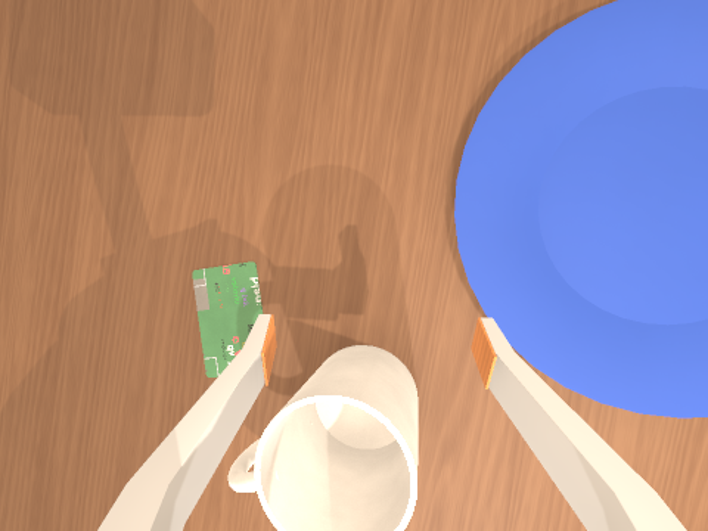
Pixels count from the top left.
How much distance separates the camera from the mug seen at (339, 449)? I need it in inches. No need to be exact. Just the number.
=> 12
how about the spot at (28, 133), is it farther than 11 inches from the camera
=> Yes
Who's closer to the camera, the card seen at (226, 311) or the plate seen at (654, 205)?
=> plate
